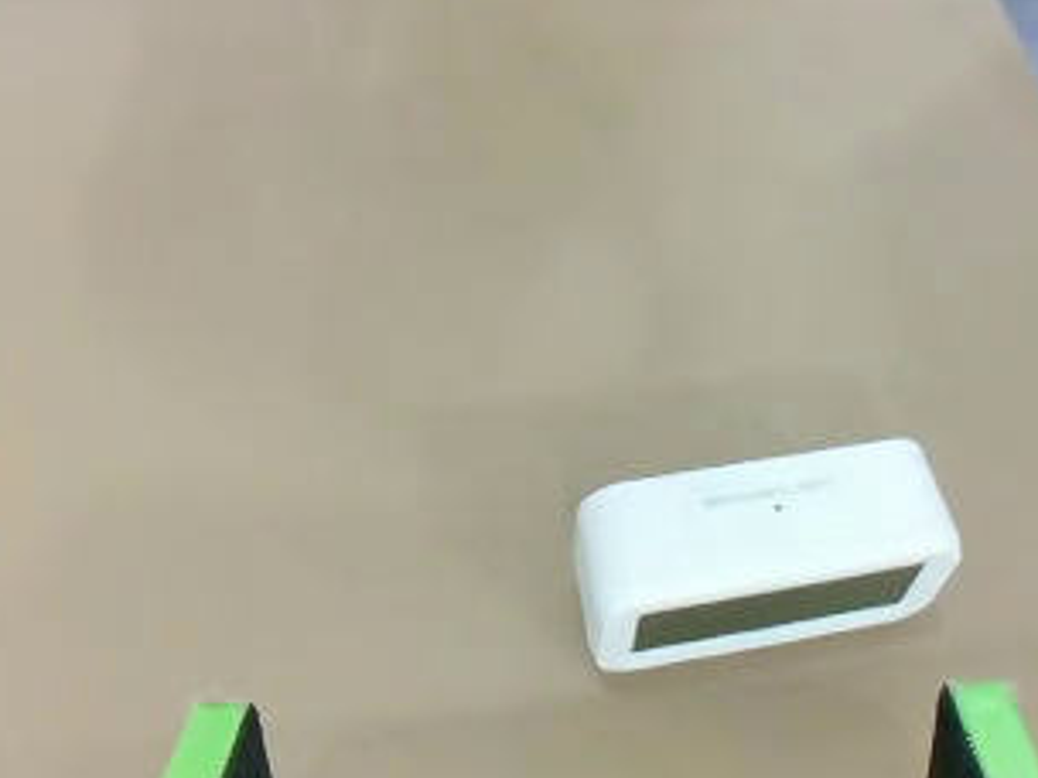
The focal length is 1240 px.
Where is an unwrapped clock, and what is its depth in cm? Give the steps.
Pixel: (773, 554)
Opposite edges: (577, 586), (950, 518)
Span in the image = sqrt((950 - 577)**2 + (586 - 518)**2) = 379 px
Real span ~ 13.6 cm
Distance = focal length * real span / span in the image = 1240 * 13.6 / 379 = 44.5 cm
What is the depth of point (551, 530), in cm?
50.2
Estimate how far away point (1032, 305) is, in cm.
57.3
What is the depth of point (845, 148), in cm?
61.7
